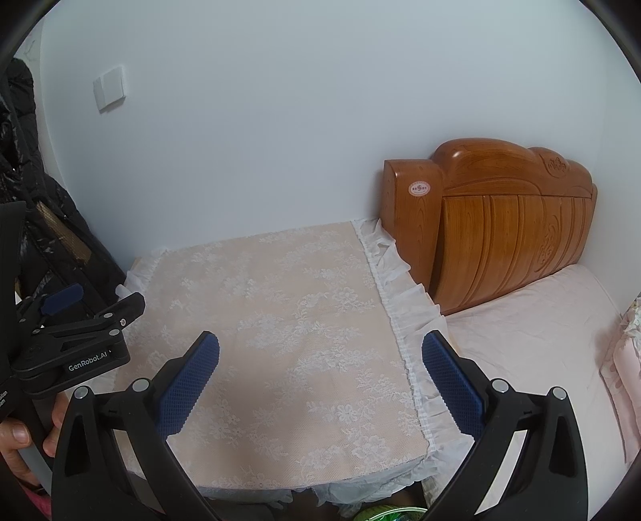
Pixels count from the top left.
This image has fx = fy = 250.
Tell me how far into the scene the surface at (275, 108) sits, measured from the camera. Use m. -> about 0.461 m
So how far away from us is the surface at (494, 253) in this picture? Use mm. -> about 630 mm
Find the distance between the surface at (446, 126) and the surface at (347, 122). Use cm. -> about 27.5 cm
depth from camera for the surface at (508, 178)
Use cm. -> about 54.7 cm
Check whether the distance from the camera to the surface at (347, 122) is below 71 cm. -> yep
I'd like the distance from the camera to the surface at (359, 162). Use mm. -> about 575 mm
